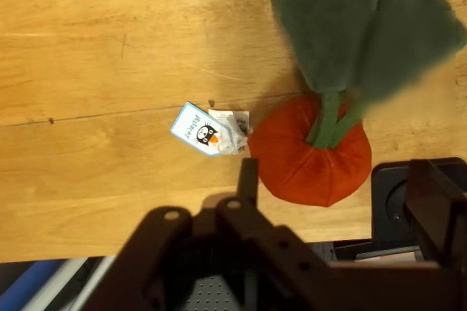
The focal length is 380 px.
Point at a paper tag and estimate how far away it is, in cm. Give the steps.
Location: (197, 128)
Opposite edges: (177, 116), (225, 146)
Apparent size = √((225 − 177)² + (146 − 116)²) = 57 px
Real size ≈ 4.5 cm
Distance = focal length × real size / apparent size = 380 × 4.5 / 57 = 30.0 cm
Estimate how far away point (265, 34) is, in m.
0.271
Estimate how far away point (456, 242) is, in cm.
12.6
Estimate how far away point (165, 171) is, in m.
0.330
